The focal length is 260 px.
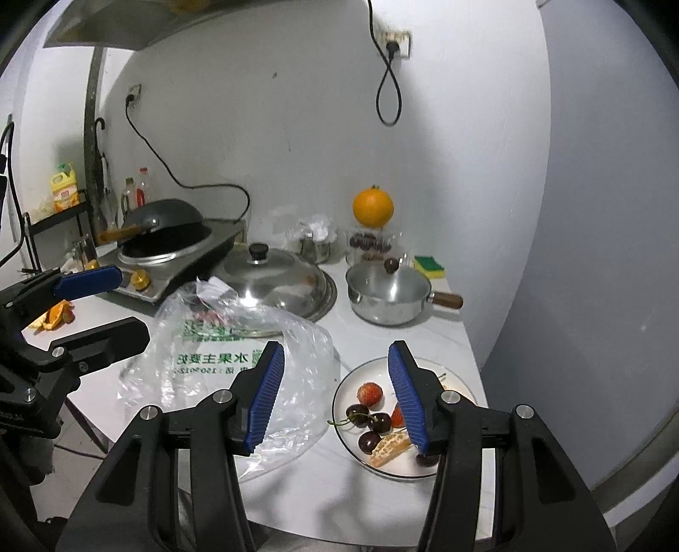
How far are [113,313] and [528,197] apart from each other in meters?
1.123

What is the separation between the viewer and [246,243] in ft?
2.712

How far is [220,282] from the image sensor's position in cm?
43.0

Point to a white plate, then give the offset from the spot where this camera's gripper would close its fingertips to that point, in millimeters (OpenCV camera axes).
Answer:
(344, 395), offset (9, 111, 177)

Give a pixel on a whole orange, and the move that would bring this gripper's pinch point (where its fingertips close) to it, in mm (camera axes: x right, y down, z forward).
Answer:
(373, 207), offset (80, -190, 423)

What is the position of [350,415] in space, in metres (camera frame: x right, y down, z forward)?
(0.016, 0.159, 0.273)

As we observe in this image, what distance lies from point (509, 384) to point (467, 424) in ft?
1.904

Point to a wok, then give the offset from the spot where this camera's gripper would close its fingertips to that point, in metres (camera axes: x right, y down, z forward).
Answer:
[164, 212], offset (-0.469, -0.215, 0.457)

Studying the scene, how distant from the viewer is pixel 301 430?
0.838 ft

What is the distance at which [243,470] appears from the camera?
0.707ft

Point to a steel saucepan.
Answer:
(388, 297)

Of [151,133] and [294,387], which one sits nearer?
[294,387]

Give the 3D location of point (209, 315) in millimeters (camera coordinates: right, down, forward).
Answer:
(-217, 64, 409)

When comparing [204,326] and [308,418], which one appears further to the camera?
[204,326]

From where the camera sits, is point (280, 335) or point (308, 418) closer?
point (308, 418)

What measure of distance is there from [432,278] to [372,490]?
21.27 inches

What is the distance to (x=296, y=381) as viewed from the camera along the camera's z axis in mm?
316

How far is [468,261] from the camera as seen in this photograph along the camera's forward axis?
716 millimetres

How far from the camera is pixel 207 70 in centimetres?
57.9

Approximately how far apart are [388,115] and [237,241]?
58.5 centimetres

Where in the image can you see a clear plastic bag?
(237, 330)

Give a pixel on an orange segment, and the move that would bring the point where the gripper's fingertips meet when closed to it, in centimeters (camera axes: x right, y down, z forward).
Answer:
(390, 446), offset (5.5, 13.5, 9.4)

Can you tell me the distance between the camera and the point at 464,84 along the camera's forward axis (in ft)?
1.627
